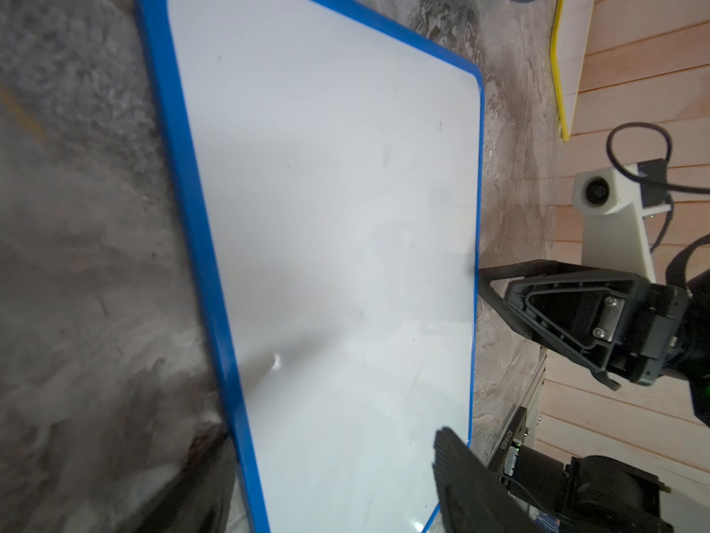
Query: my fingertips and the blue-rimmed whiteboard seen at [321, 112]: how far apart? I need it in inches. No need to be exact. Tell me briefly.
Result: Close to 4 inches.
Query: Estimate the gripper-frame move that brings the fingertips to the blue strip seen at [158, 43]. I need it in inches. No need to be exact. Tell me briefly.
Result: Should be 2 inches to the left, 4 inches up and 1 inch forward.
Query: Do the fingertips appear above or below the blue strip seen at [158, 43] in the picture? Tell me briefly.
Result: The fingertips appear below the blue strip seen at [158, 43] in the picture.
